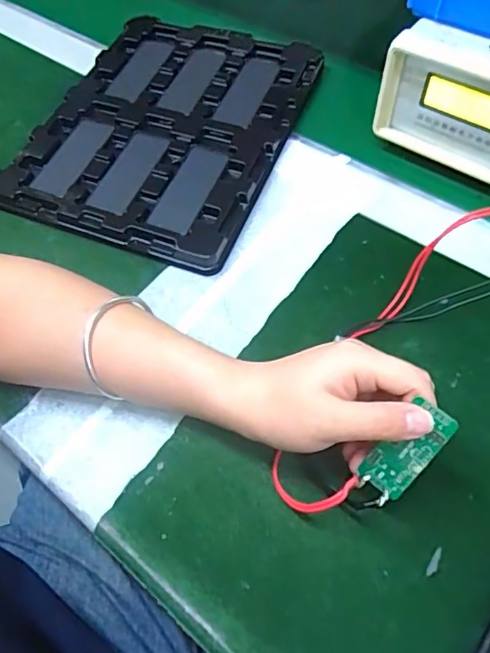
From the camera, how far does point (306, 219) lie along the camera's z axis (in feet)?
1.424

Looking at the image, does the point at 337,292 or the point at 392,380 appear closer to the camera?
the point at 392,380

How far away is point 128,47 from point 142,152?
0.531 ft

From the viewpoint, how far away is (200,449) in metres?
0.346

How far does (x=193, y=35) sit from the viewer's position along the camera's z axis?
532mm

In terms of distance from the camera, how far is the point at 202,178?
43.8 centimetres

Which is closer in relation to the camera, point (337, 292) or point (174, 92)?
point (337, 292)

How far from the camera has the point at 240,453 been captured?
1.130ft

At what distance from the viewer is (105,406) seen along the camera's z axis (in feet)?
1.174

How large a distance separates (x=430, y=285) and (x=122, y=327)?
0.222m

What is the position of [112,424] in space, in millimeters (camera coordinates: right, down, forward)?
(-88, 63, 354)

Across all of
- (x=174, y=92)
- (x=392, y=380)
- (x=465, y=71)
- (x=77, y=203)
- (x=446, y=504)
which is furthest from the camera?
(x=174, y=92)

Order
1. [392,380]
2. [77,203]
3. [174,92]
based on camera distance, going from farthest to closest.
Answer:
1. [174,92]
2. [77,203]
3. [392,380]

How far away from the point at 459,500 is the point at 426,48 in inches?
12.27

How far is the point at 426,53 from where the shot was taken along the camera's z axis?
382 millimetres

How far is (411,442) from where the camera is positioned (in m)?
0.288

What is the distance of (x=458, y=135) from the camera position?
16.51 inches

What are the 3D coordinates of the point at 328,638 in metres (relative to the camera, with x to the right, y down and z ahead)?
(0.043, 0.160, 0.297)

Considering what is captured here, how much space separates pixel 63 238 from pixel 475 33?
358 millimetres

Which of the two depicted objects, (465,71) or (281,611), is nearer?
(281,611)

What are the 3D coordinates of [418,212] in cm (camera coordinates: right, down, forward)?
(14.6, -9.8, 44.9)

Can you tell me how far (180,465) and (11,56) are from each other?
0.520 m

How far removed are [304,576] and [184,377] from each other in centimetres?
12.7
